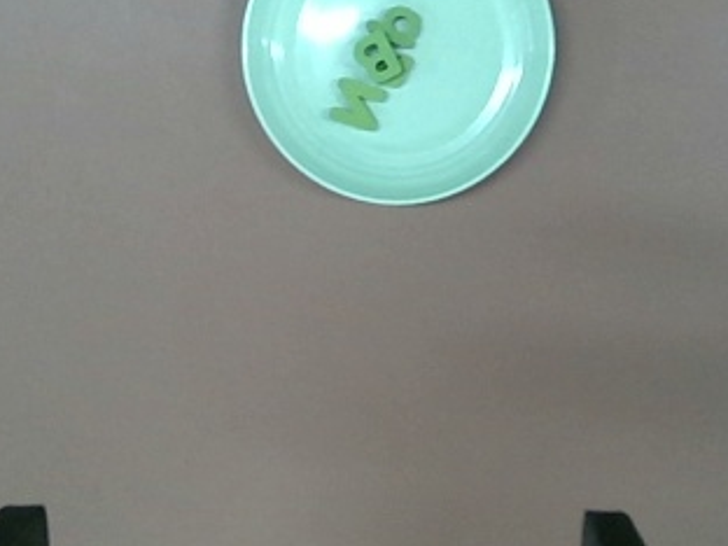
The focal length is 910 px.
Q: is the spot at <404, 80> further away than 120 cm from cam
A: no
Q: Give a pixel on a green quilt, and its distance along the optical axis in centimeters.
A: no green quilt in this image
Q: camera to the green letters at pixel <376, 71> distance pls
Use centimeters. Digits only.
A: 58.4
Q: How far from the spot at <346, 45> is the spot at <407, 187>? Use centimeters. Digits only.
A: 10.3
